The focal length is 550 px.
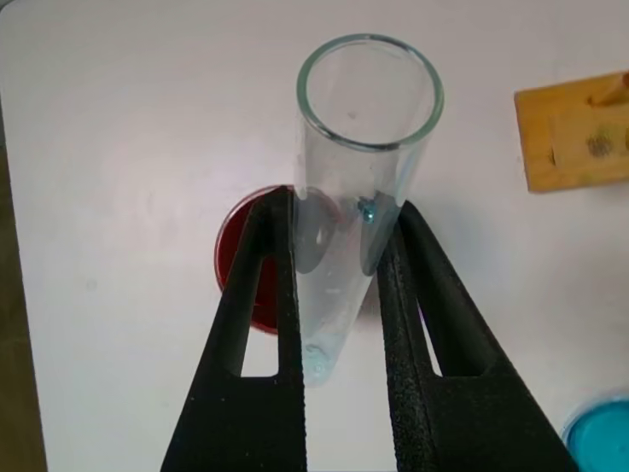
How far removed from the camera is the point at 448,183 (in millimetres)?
370

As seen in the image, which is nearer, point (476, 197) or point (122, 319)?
point (476, 197)

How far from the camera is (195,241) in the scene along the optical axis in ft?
1.347

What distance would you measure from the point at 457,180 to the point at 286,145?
12.1 centimetres

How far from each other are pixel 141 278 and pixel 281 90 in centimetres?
17.9

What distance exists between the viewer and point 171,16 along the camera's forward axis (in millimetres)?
412

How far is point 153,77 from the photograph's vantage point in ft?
1.367

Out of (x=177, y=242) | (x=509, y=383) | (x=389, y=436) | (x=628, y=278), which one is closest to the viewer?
(x=509, y=383)

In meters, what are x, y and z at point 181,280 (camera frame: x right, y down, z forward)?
(-0.101, 0.034, 0.414)

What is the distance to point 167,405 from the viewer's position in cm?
41.9

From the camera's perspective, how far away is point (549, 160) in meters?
0.344

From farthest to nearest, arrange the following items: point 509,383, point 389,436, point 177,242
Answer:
point 177,242 > point 389,436 > point 509,383

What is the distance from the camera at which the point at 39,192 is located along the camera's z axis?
0.441 meters

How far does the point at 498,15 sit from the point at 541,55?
1.48 inches

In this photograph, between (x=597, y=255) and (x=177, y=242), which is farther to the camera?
(x=177, y=242)

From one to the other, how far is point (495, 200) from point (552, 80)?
0.083m

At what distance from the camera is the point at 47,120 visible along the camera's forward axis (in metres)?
0.438

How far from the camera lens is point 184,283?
1.357ft

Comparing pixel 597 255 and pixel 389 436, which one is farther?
pixel 389 436

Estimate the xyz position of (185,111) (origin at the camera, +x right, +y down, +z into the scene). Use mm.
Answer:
(-98, -94, 411)

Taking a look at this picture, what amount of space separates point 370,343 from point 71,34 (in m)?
0.338

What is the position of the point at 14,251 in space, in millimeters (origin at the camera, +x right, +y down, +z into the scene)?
(-779, 40, 1387)

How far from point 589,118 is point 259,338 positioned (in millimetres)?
252
